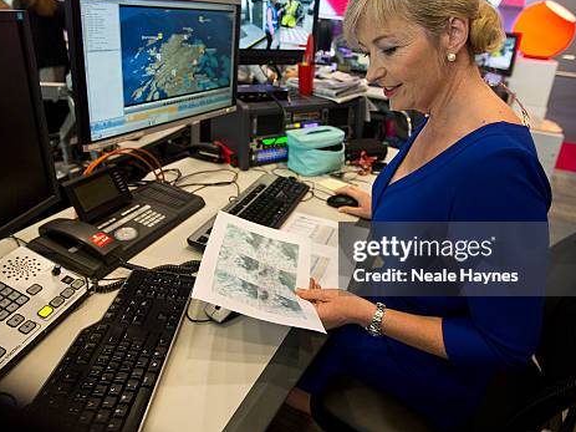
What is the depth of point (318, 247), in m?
1.101
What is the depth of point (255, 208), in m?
1.212
